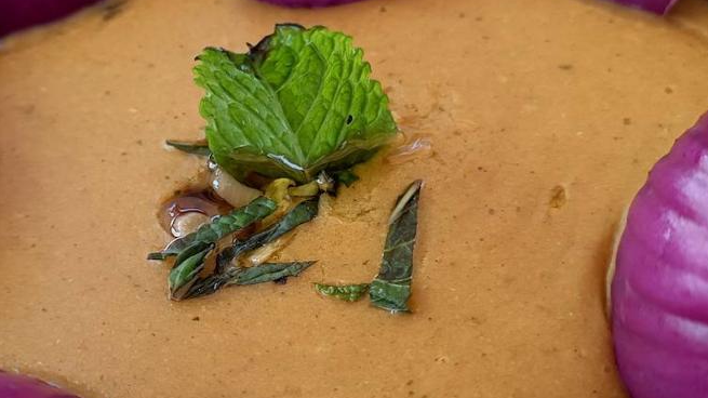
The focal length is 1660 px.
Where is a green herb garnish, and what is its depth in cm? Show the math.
Location: (292, 104)
Opposite edges: (201, 104), (387, 107)
Size in pixels = √((387 - 201)² + (107 - 104)²) = 186 px
True size ≈ 2.8 cm
Distance = focal length · true size / size in pixels = 1660 · 2.8 / 186 = 25.0 cm
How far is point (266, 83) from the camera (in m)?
0.250
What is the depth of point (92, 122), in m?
0.269
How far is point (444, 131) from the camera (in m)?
0.258
